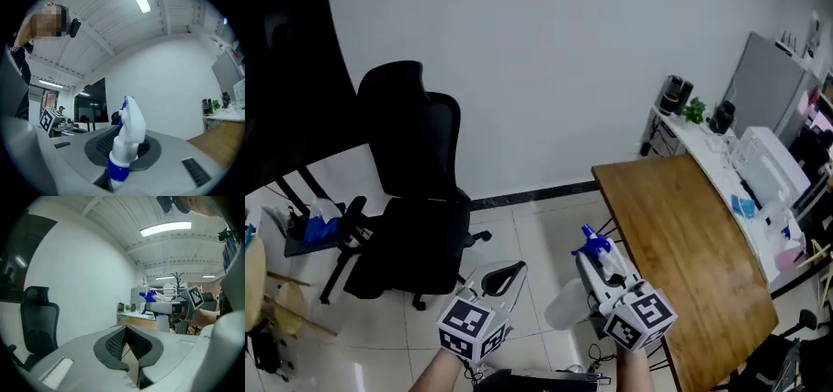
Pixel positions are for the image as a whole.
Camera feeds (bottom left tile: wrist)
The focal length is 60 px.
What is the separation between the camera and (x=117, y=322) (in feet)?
4.43

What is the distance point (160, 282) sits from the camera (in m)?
3.84

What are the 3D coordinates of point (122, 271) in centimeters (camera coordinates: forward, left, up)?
(155.4, 2.5, 64.2)

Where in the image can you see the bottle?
(163,322)

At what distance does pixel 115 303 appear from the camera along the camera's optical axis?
1.32 meters

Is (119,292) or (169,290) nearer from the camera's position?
(119,292)

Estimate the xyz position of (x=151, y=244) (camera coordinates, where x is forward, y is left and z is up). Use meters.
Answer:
(1.276, -0.838, 1.472)

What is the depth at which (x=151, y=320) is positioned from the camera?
89.3 centimetres

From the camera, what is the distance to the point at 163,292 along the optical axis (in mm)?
3643

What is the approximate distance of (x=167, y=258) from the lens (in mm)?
1853

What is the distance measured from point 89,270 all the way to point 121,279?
0.88 m

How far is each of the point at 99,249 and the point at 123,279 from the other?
38.07 inches

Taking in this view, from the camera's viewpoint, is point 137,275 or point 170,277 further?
point 170,277

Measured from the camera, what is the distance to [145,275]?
286.4 centimetres

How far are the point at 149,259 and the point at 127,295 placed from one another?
2018 millimetres

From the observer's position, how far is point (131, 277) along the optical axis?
1988 millimetres

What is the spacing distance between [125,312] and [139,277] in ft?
5.47
